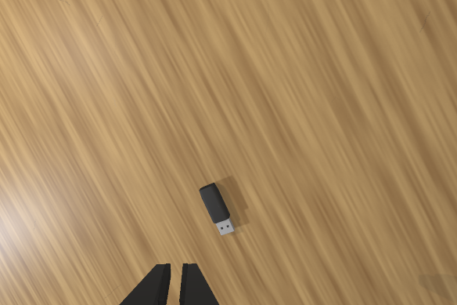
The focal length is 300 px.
The point at (214, 216) lies roughly 113 millimetres from the fingertips.
The vertical component of the point at (44, 128)'s offset from the gripper axis, in the wrist image, is 53 millimetres up.
Before approaching the point at (395, 1), the arm must first move 139 millimetres to the right and 140 millimetres up.
